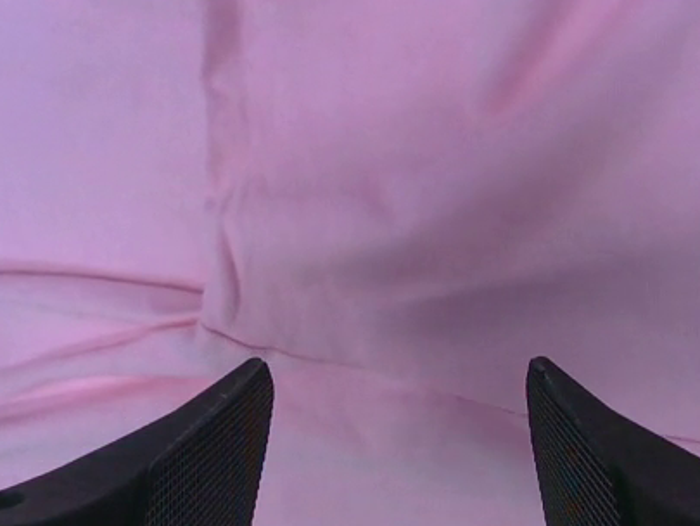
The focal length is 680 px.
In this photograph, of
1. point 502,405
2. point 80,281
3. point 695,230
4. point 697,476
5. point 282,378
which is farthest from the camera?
point 80,281

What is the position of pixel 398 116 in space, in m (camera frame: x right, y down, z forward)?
(0.013, -0.038, 0.176)

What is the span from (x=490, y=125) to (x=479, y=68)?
1.4 cm

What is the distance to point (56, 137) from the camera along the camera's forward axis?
223 mm

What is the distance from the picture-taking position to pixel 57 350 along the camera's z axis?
243mm

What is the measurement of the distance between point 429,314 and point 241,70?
8.4 centimetres

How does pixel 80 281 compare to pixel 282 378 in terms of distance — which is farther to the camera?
pixel 80 281

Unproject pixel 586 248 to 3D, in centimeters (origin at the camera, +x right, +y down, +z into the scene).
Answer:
(5.9, -0.4, 16.4)

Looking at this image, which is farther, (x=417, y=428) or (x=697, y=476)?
(x=417, y=428)

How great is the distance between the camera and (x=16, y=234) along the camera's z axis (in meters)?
0.240

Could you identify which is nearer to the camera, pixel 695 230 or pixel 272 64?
pixel 695 230

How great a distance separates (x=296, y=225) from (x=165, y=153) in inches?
1.86

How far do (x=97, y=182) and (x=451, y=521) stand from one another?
151 mm

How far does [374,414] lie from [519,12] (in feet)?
0.383

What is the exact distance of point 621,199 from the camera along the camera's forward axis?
0.158 metres

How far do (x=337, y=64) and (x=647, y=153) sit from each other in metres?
0.081

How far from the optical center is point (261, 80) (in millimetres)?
189

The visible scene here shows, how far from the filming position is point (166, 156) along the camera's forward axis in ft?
0.682

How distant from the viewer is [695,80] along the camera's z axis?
5.74 inches

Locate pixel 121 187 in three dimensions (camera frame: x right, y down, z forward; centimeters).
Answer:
(-7.0, -2.3, 21.8)

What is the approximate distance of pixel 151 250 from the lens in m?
0.218

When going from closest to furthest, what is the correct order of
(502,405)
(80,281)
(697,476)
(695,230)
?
(697,476) → (695,230) → (502,405) → (80,281)

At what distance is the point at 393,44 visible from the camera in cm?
17.2
